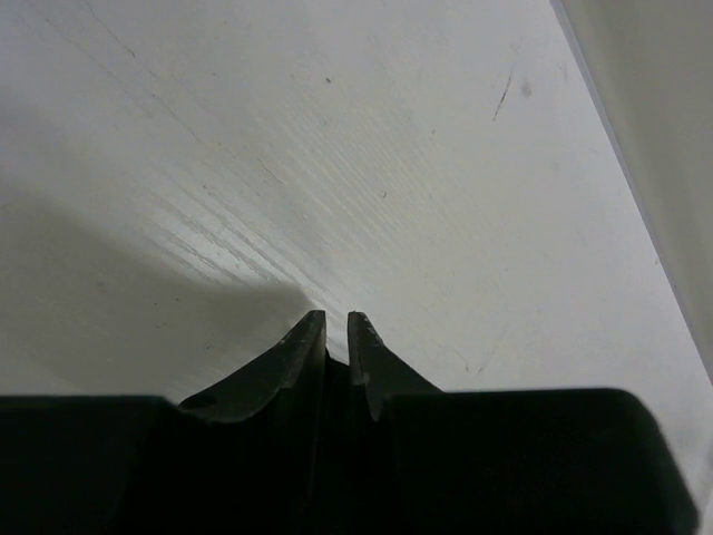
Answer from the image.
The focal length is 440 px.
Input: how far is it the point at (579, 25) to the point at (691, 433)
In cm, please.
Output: 44.8
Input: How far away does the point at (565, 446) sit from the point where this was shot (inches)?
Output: 1.2
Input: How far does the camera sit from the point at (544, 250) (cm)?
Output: 24.9
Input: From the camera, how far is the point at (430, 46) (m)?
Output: 0.181
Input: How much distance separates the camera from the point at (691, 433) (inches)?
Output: 18.1
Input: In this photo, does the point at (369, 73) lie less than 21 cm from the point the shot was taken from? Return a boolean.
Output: True
